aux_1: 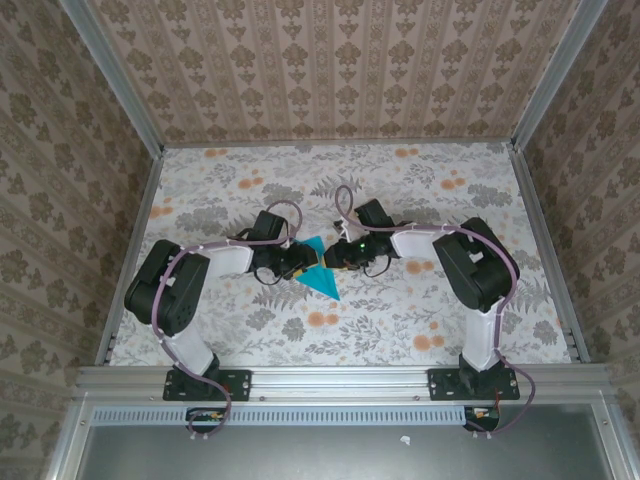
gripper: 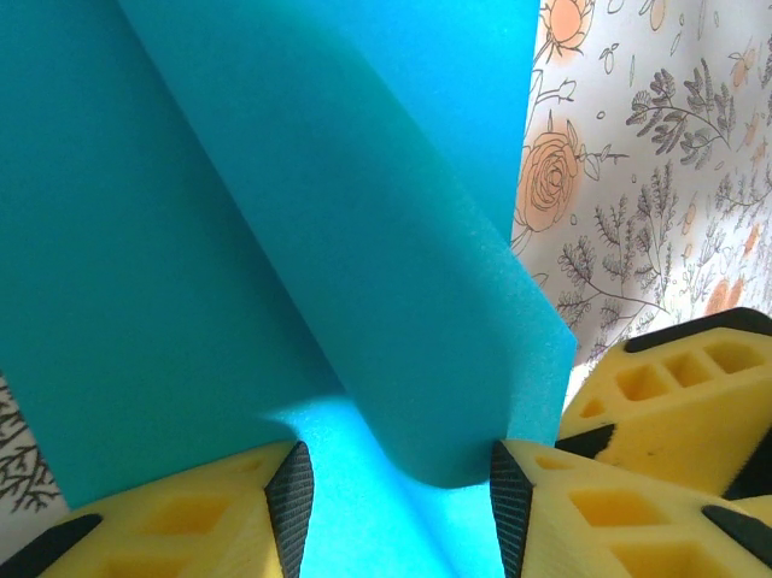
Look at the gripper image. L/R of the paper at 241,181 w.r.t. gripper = left
